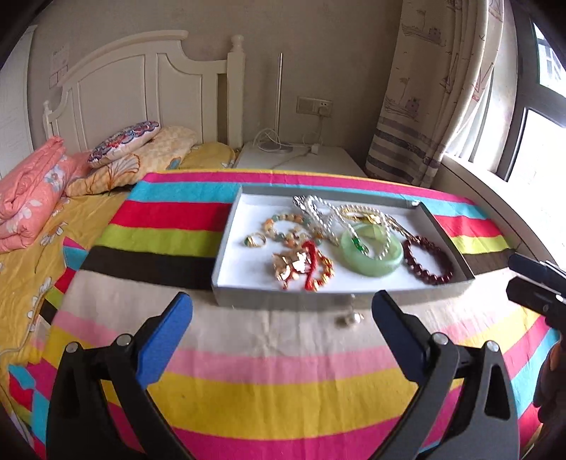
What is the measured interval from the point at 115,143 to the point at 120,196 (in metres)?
0.231

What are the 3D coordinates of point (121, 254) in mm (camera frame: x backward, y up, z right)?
(-215, -27, -198)

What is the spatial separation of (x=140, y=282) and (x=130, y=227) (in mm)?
107

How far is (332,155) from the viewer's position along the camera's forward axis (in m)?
0.947

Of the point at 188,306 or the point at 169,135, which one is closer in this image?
the point at 188,306

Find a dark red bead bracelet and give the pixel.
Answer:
(427, 260)

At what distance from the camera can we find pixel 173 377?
12.7 centimetres

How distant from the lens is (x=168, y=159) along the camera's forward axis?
2.346ft

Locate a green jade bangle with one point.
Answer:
[371, 253]

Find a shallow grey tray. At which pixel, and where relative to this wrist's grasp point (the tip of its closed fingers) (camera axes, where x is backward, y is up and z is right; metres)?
[265,299], offset (-0.042, -0.020, -0.013)

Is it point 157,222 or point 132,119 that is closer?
point 157,222

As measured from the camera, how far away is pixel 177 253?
9.01 inches

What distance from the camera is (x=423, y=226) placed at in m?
0.289

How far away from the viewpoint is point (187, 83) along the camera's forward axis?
2.567 ft

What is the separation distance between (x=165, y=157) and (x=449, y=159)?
1.004m

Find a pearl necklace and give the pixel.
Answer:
(325, 212)

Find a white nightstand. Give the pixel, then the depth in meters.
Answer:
[301, 160], 0.853 meters

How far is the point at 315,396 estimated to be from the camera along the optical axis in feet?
0.419

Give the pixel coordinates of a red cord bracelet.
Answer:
(311, 269)

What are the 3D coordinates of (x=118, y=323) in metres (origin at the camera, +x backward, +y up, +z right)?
(-0.151, -0.085, -0.155)

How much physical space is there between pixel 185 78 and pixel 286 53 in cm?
48.8

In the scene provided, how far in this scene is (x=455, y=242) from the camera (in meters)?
0.280

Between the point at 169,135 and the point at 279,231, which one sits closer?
the point at 279,231
